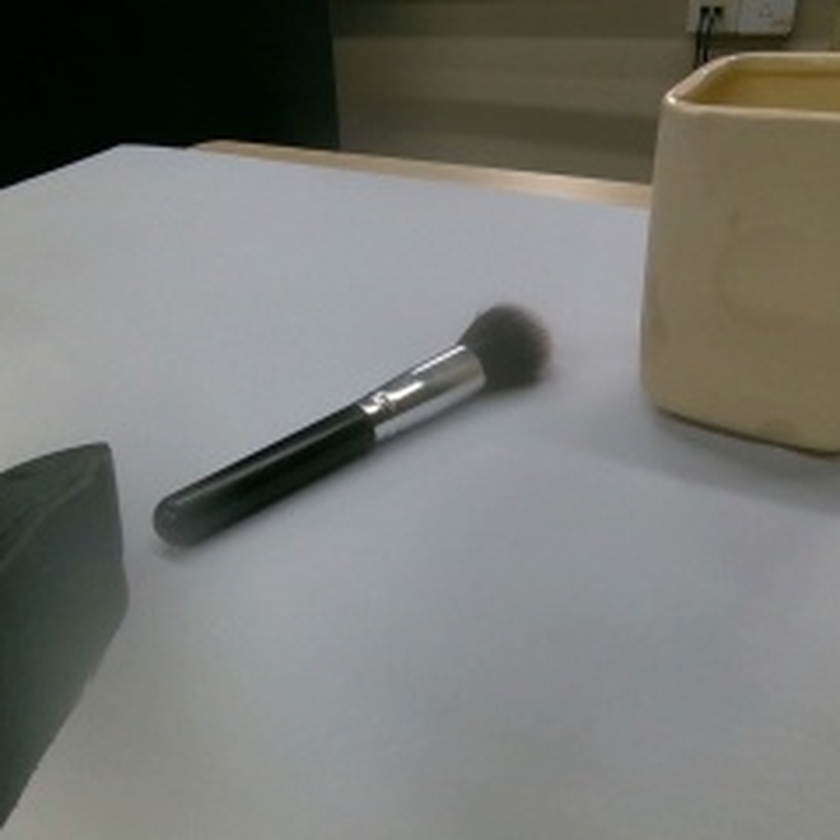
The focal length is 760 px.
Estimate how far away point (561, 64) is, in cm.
150.4
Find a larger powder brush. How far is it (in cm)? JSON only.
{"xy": [355, 428], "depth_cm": 26.6}
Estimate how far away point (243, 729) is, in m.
0.186
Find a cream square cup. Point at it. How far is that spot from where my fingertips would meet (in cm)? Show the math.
Where the fingertips would meet: pixel (478, 462), depth: about 11.2 cm
Cream square cup: pixel (810, 246), depth: about 21.0 cm
Forward = object depth - fingertip depth = 21.0 - 11.2 = 9.8 cm
Right of the fingertips: about 10.0 cm
Down from the fingertips: about -5.4 cm
Distance = sqrt(forward^2 + right^2 + down^2) = sqrt(9.8^2 + 10.0^2 + (-5.4)^2) = 15.0 cm
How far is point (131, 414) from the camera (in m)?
0.310
